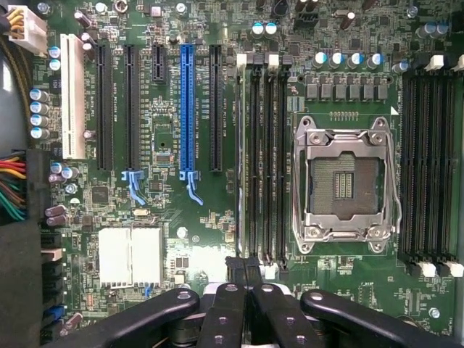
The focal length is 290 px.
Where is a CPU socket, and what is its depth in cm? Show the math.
Position in the image: (342, 185)
Edge pixels: (346, 130), (346, 241)
Size in the image = 241 − 130 = 111 px
True size ≈ 8.2 cm
Distance from the camera = focal length × true size / size in the image = 290 × 8.2 / 111 = 21.4 cm
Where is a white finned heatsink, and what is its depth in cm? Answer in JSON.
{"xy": [130, 255], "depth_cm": 20.7}
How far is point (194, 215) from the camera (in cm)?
21.5
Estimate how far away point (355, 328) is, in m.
0.09
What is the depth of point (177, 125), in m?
0.21
